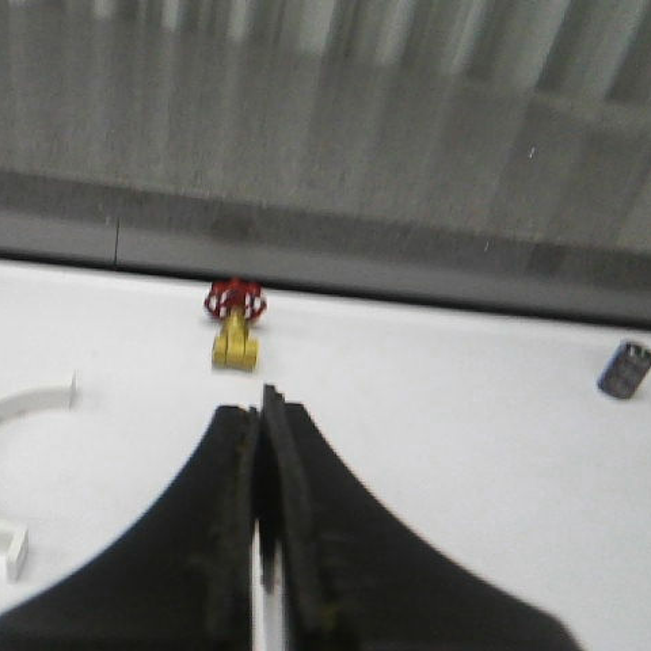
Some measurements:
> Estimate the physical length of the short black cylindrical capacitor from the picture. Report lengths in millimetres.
49 mm
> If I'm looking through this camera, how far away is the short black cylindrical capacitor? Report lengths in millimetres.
548 mm
